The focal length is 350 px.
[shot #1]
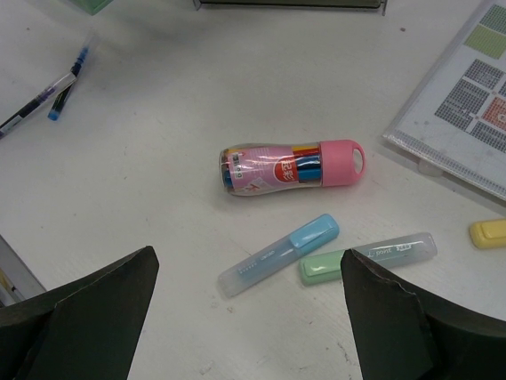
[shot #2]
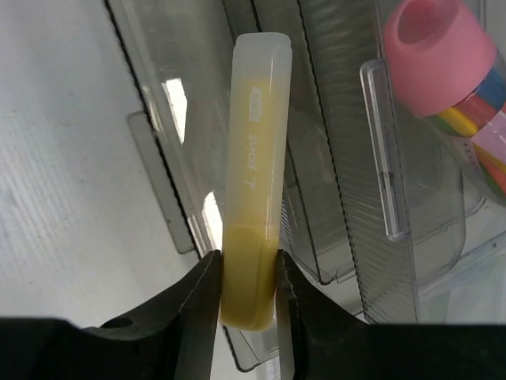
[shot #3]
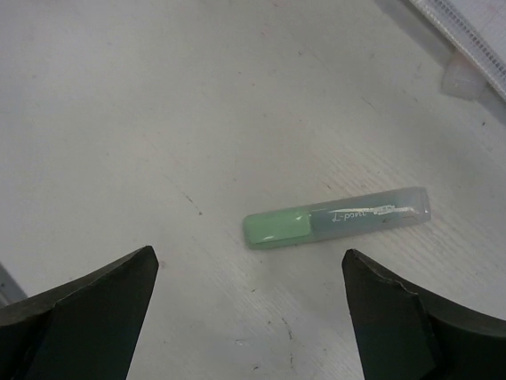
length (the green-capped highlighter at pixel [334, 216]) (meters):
0.118
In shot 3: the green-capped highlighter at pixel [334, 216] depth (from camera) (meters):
0.220
